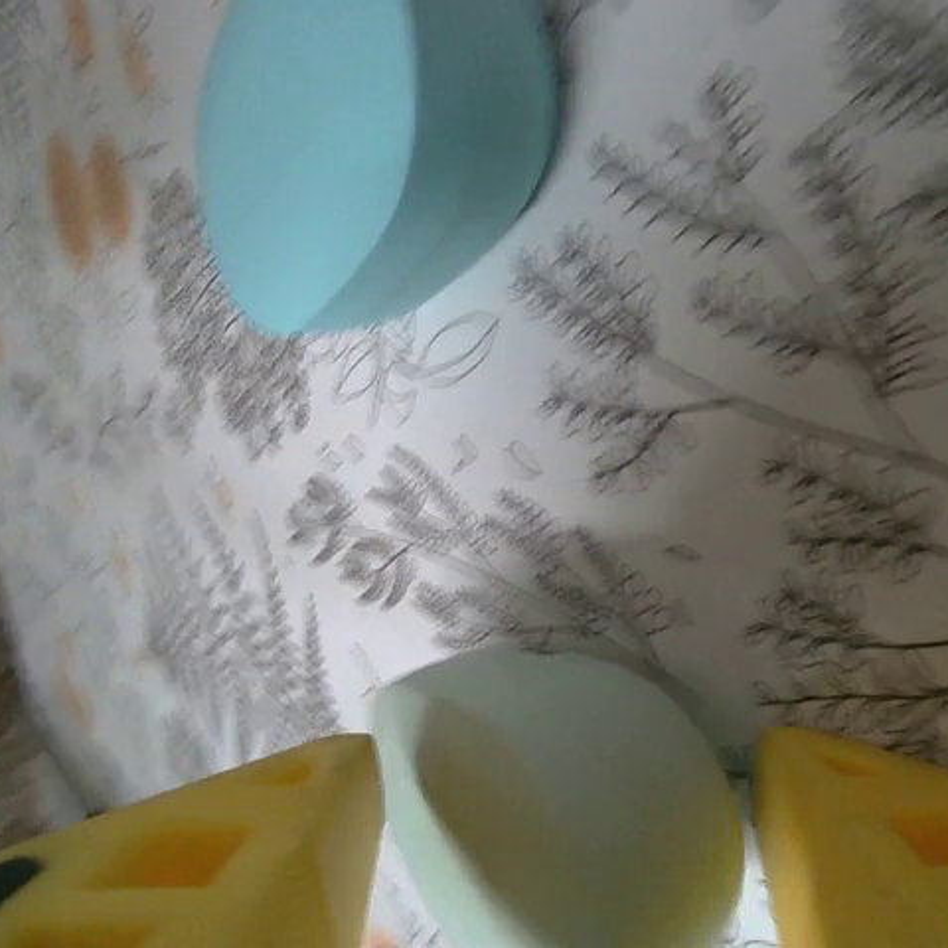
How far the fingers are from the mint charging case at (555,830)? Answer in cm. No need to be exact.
1
